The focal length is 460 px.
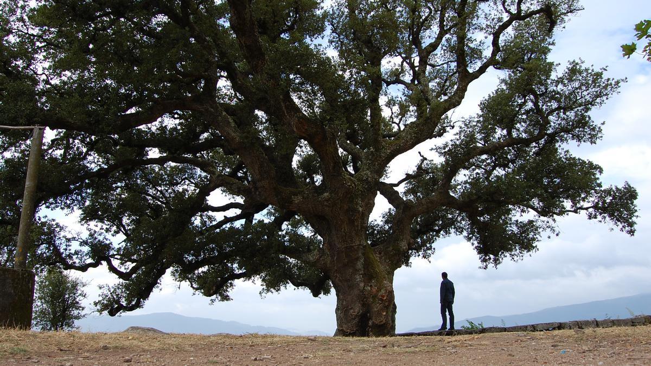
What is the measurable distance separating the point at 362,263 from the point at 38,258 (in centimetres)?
997

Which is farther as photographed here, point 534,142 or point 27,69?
point 534,142

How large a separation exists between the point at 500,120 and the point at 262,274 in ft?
31.8

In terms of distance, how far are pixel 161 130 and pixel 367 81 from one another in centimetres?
672

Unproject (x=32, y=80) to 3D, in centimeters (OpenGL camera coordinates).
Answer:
(-787, 275, -1223)

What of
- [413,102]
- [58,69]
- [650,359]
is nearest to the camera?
[650,359]

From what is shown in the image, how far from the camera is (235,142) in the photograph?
40.4 ft

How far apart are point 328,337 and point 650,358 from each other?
608cm

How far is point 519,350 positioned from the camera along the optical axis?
720 cm

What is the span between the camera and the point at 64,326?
2383 centimetres

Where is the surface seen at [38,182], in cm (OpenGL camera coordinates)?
(-798, 2, -1266)

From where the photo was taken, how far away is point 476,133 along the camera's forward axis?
15.3 metres

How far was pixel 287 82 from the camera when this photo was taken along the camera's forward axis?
12.0 meters

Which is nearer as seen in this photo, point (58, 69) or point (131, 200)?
point (58, 69)

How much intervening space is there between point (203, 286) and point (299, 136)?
23.9 feet

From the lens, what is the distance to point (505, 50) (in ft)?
50.8

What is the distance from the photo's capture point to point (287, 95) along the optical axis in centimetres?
1147

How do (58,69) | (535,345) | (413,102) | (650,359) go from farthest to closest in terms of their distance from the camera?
(413,102) → (58,69) → (535,345) → (650,359)

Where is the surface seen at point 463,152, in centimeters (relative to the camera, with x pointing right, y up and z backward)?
(451, 100, -1495)

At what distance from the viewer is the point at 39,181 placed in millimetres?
12688

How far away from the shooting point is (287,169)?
14.9 m

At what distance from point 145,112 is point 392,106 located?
27.2 feet

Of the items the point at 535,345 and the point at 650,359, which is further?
the point at 535,345
